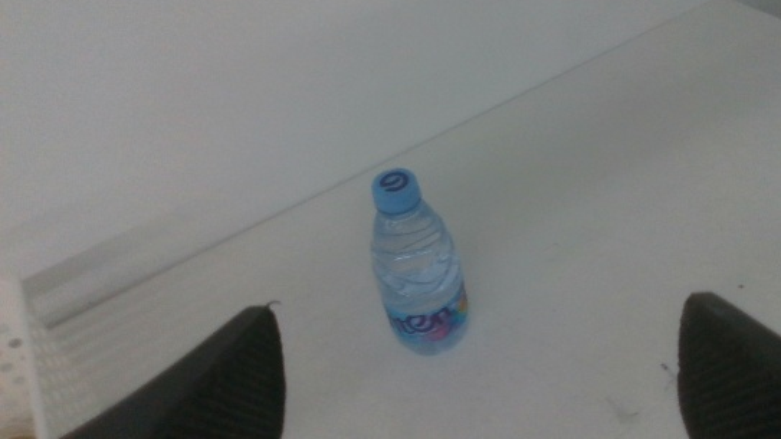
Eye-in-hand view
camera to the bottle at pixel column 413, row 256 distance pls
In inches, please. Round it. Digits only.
17

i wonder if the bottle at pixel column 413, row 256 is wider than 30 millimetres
yep

